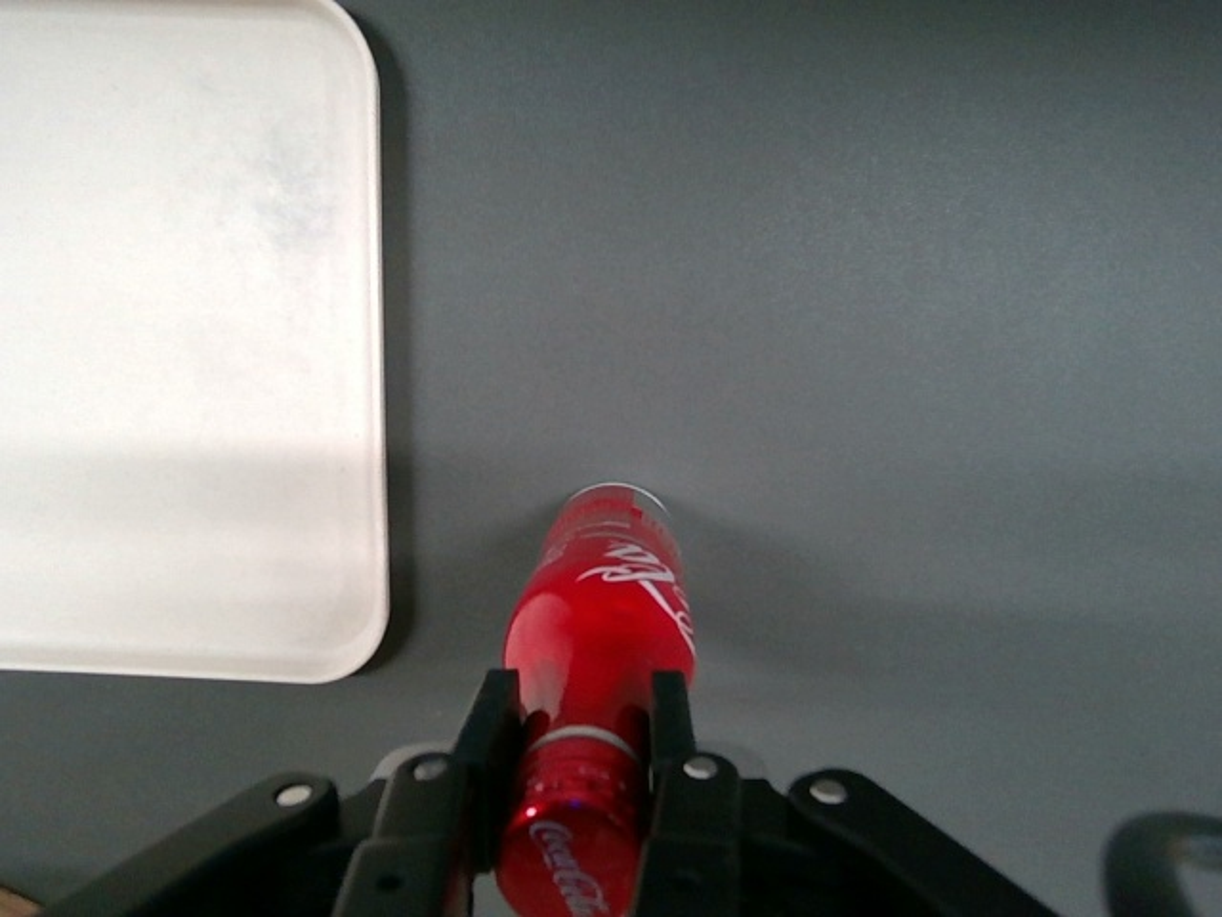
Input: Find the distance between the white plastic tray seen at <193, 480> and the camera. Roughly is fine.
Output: Measured from the camera, the white plastic tray seen at <193, 480> is 299 mm away.
